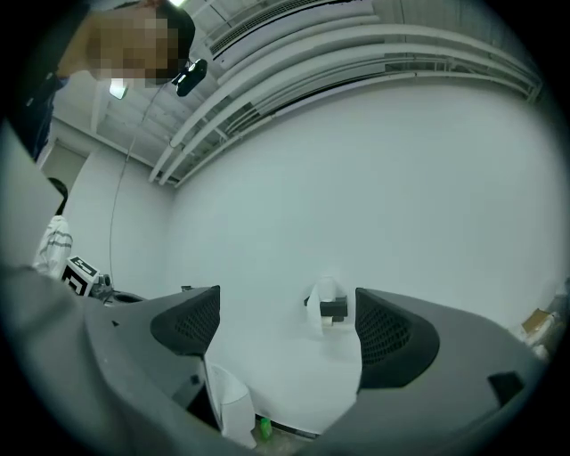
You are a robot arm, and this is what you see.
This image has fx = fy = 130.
The distance from the camera to point (271,279) exceeds that to point (366,256) by 18.2 cm.
In this photo, of point (220,181) and point (308,210), the more distant one is point (220,181).
The z-distance from the camera to point (166,272) is 139.8 cm.
The estimated distance from point (308,210) to point (366,256) is 36.5 cm.
Of point (249,136) and point (331,271), the camera is farther from point (249,136).
A straight line from point (249,136) to point (331,271) would be 142.6 cm long.
